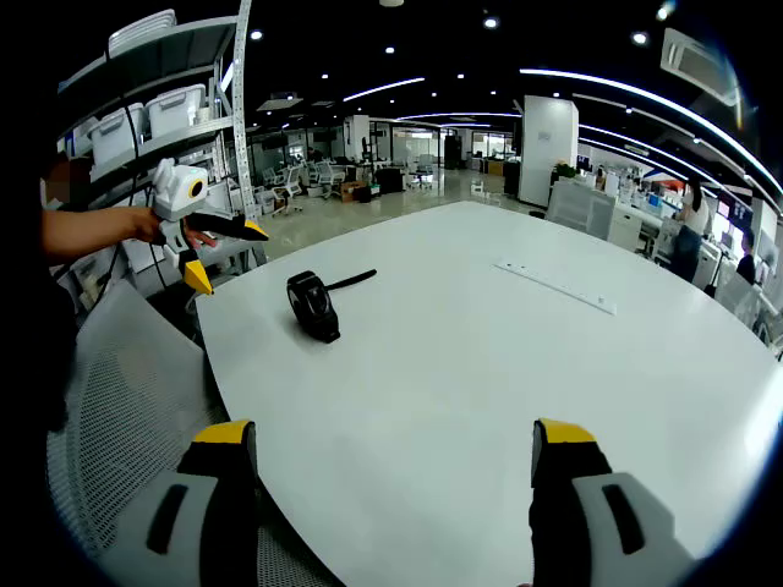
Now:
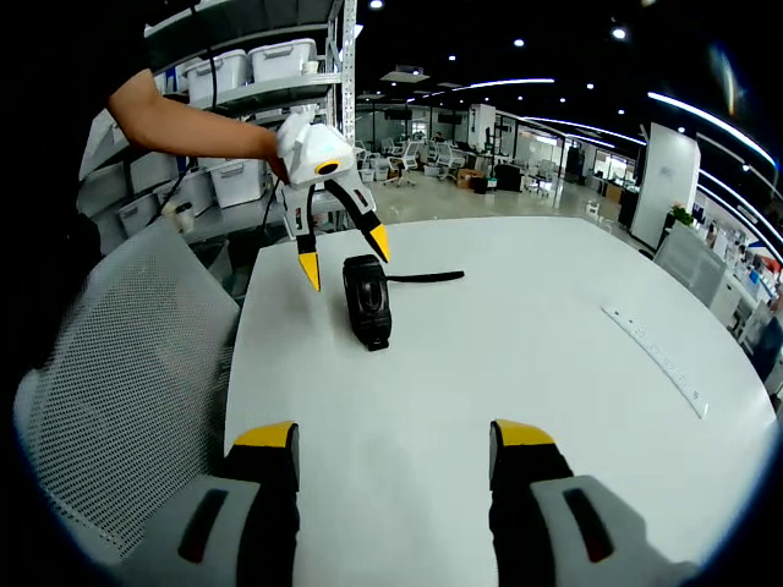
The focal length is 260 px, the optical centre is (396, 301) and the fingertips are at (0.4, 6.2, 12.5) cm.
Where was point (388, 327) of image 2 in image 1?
[335, 321]
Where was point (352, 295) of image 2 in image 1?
[302, 302]
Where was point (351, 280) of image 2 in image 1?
[298, 292]
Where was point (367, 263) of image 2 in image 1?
[307, 277]
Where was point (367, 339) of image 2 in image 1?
[321, 334]
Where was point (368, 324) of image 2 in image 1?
[321, 322]
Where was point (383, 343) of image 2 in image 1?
[336, 334]
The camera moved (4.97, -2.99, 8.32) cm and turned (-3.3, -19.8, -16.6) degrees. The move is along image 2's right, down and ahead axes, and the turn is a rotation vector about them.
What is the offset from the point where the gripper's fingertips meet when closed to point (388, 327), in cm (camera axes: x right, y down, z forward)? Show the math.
In image 1: (335, 321)
Lens distortion: small
With the camera's turn undone = (335, 321) rotated by (3.3, 19.8, 16.6) degrees = (424, 301)
Parallax in x = 424 − 388 = 36 px
Pixels from centre = 424 − 396 = 28 px
Depth = (focal length × move right − pixels from centre × move ahead) ÷ parallax = (260 × 4.97 − 28 × 8.32) ÷ 36 = (1292.2 − 232.96) ÷ 36 = 1059.24 ÷ 36 = 29.4 cm
Right of the camera = (x − centre x) × depth ÷ focal length = (388 − 396) × 29.4 ÷ 260 = -0.9 cm
Down from the camera = (y − centre y) × depth ÷ focal length = (327 − 301) × 29.4 ÷ 260 = 2.9 cm
From the fingertips = (right, down, depth) − fingertips = (-0.9, 2.9, 29.4) − (0.4, 6.2, 12.5) = (-1.3, -3.3, 16.9) cm
Would closing now pinch that exact spot? no
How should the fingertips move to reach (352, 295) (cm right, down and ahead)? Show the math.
In image 1: (302, 302)
Lens distortion: too large to triangulate
Depth ≈ 28.6 cm
Right of the camera = (x − centre x) × depth ÷ focal length = (352 − 396) × 28.6 ÷ 260 = -4.8 cm
Down from the camera = (y − centre y) × depth ÷ focal length = (295 − 301) × 28.6 ÷ 260 = -0.7 cm
From the fingertips = (right, down, depth) − fingertips = (-4.8, -0.7, 28.6) − (0.4, 6.2, 12.5) = (-5.2, -6.9, 16.1) cm
Would closing now pinch that exact spot? no
